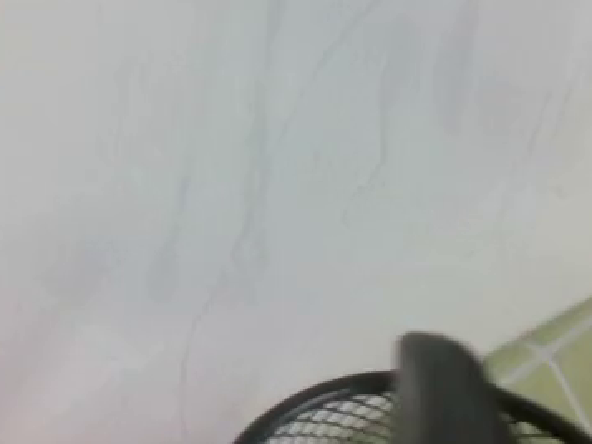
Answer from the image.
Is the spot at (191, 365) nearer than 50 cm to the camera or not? yes
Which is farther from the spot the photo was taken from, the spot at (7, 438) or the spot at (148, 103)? the spot at (7, 438)
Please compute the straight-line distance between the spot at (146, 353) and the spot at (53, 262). roughly 5.3 cm
